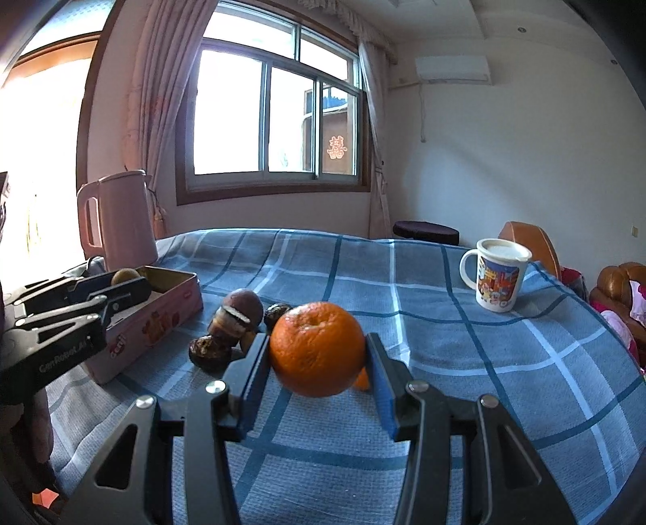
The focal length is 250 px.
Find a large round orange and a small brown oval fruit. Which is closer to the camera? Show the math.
Large round orange: pixel (317, 343), depth ≈ 9.9 cm
Small brown oval fruit: pixel (243, 299), depth ≈ 25.8 cm
Comparison: 9.9 < 25.8
Closer to the camera: large round orange
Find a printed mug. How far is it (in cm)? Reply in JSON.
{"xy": [503, 261], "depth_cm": 27.7}
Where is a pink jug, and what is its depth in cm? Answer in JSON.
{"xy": [126, 245], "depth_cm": 41.0}
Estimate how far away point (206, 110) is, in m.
1.11
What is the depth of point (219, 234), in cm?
52.7
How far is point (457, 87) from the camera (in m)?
1.62
